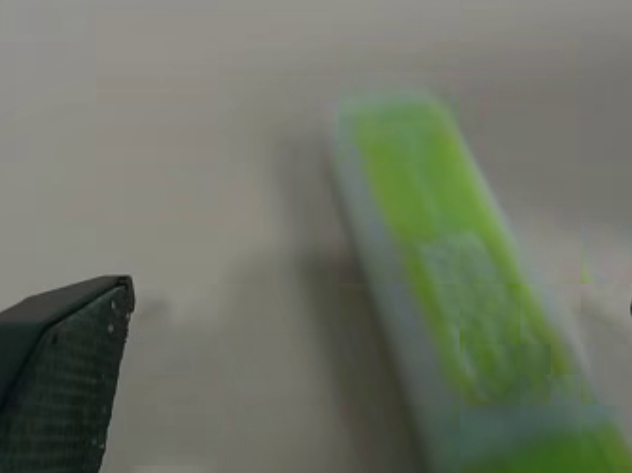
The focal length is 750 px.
* **extra depth of pixel x=333, y=303 over the green marker located at x=491, y=424:** 30mm
* **extra depth of pixel x=447, y=114 over pixel x=74, y=379:** 67mm
* **depth at pixel x=354, y=282:** 132mm
* **which farther pixel x=305, y=173 vs pixel x=48, y=430:** pixel x=305, y=173
* **3D distance between pixel x=333, y=303 and the green marker located at x=491, y=424:** 39mm
* **depth of pixel x=369, y=146:** 140mm
